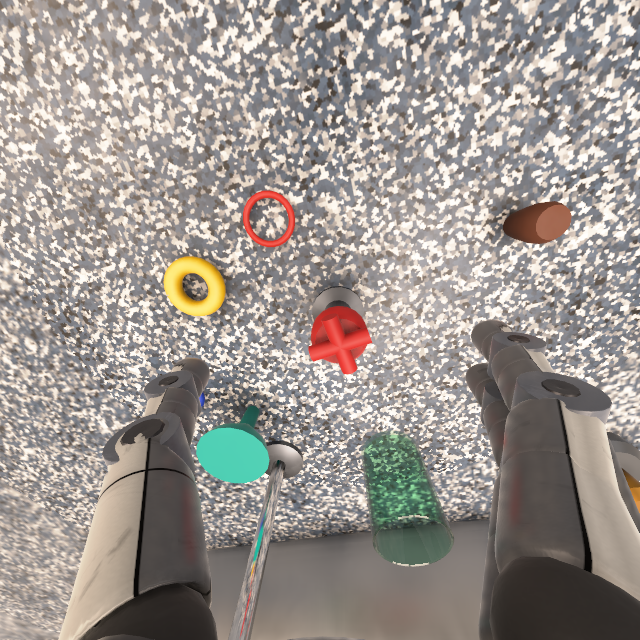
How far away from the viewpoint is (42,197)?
0.23m

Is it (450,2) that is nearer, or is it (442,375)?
(450,2)

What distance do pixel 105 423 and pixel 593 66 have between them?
592 mm

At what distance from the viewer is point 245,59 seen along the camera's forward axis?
18.6 centimetres

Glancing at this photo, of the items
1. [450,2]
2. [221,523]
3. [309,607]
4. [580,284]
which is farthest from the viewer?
[221,523]

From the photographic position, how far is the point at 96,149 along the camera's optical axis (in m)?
0.21

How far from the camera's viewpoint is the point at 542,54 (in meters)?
0.18

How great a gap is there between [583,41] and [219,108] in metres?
0.27

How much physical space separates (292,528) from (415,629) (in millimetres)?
180

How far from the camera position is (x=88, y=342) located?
27.7 centimetres

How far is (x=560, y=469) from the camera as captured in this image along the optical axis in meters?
0.04

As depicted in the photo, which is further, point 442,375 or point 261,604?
point 261,604

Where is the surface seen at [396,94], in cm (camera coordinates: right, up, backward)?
(5.9, 17.5, -18.9)

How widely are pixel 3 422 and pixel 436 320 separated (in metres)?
0.56

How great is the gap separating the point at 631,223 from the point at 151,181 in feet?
1.38

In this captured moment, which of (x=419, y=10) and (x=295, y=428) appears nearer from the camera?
(x=419, y=10)

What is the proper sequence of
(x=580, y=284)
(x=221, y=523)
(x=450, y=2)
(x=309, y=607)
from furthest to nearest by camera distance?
1. (x=221, y=523)
2. (x=309, y=607)
3. (x=580, y=284)
4. (x=450, y=2)

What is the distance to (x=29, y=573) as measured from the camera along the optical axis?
0.45 meters

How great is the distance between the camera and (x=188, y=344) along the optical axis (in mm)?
272

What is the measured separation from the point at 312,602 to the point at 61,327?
0.44 meters

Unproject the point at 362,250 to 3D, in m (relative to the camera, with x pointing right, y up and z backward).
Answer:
(0.040, 0.065, -0.229)

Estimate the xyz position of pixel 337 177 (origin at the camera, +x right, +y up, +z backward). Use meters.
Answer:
(0.015, 0.123, -0.210)

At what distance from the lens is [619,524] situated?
3.6cm
